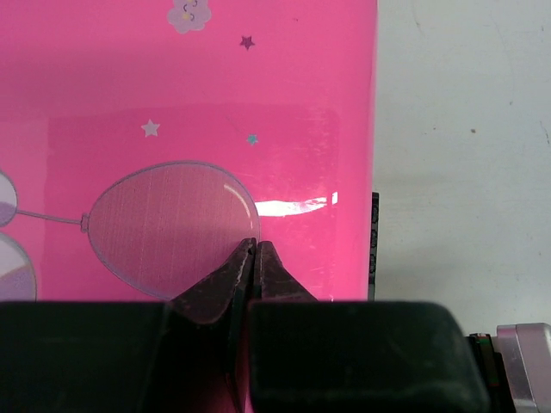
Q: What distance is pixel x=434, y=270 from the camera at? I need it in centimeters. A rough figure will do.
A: about 41 cm
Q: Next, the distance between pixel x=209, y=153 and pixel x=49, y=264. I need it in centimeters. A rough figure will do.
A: about 9 cm
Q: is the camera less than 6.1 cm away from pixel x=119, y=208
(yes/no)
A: no
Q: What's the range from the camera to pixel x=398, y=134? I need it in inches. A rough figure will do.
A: about 17 in
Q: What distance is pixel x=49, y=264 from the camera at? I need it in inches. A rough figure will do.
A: about 6 in
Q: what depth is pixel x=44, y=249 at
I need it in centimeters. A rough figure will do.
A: about 15 cm
